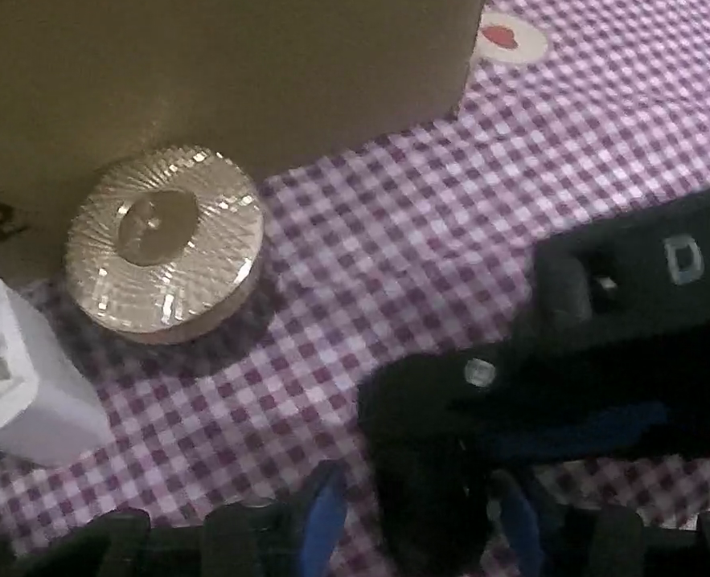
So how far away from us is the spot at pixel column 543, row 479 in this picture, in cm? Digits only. 16.3
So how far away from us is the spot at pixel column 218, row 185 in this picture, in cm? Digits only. 15.5
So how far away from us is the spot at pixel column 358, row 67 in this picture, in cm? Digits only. 17.1
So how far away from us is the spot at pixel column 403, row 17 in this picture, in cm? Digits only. 15.9
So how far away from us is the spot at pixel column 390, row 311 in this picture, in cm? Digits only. 18.5
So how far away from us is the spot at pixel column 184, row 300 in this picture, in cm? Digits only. 14.4
